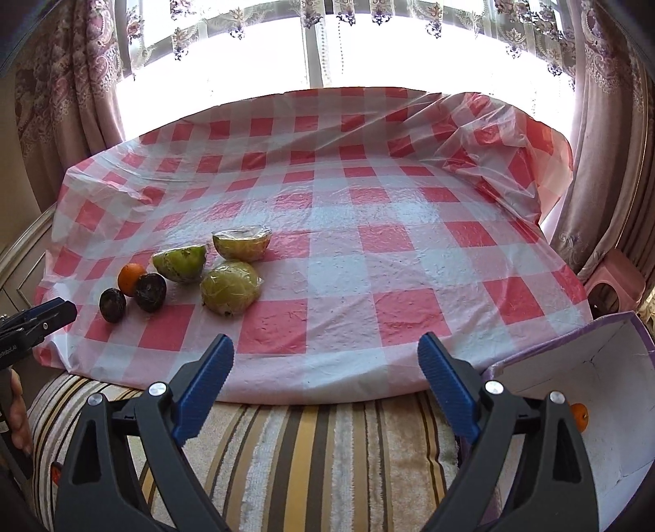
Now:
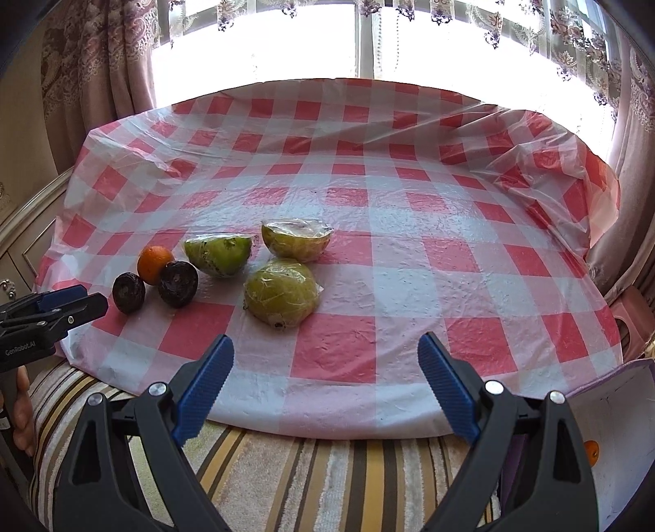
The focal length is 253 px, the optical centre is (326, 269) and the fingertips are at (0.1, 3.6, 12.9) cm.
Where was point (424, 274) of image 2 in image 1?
[356, 258]
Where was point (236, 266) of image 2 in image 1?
[194, 271]
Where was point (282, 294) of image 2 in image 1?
[226, 287]
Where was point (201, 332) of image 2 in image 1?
[170, 328]
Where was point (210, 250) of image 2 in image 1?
[171, 259]
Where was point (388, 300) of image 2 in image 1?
[320, 283]
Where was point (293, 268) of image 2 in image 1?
[235, 266]
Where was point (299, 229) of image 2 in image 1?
[241, 234]
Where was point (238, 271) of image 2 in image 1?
[197, 275]
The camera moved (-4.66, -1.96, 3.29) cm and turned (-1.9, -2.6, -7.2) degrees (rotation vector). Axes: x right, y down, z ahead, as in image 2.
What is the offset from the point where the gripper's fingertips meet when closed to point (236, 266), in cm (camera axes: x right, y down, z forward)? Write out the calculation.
Match in image 1: (194, 271)
Lens distortion: too large to triangulate
Depth ≈ 20.6 cm
Right of the camera ≈ -7.7 cm
Down from the camera ≈ -0.3 cm
From the fingertips = (right, down, depth) − fingertips = (-7.7, -0.3, 20.6) − (0.1, 3.6, 12.9) = (-7.8, -3.9, 7.7) cm
Would closing now pinch that exact spot? no
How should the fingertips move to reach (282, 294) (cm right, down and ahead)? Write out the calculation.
Match in image 1: (226, 287)
Lens distortion: too large to triangulate
Depth ≈ 17.9 cm
Right of the camera = (x − centre x) × depth / focal length = (282 − 326) × 17.9 / 253 = -3.1 cm
Down from the camera = (y − centre y) × depth / focal length = (294 − 269) × 17.9 / 253 = 1.8 cm
From the fingertips = (right, down, depth) − fingertips = (-3.1, 1.8, 17.9) − (0.1, 3.6, 12.9) = (-3.2, -1.8, 5.0) cm
Would closing now pinch that exact spot? no
